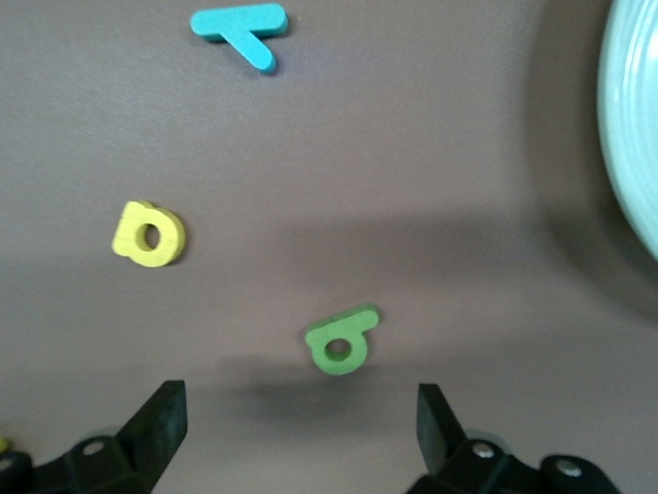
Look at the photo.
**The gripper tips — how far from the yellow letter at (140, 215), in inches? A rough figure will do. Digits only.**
4

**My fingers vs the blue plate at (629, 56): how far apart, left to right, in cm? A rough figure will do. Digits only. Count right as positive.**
11

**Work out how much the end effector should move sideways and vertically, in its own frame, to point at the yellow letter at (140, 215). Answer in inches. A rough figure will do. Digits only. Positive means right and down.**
-3, -3

